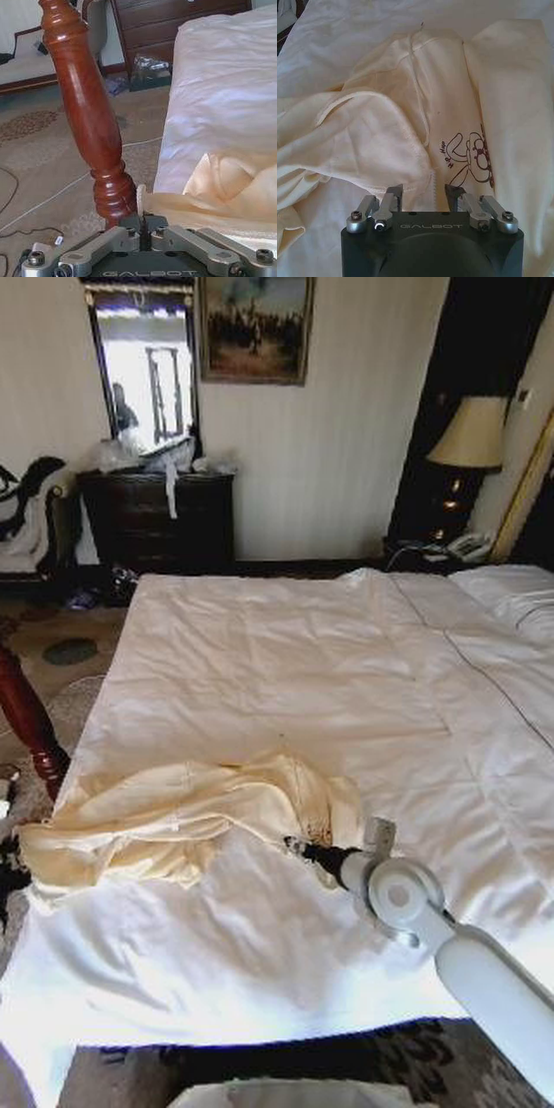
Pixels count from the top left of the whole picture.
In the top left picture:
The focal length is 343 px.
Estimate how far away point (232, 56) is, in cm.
95.0
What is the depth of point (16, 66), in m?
3.319
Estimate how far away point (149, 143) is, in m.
2.058
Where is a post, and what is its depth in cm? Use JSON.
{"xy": [75, 80], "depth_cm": 64.6}
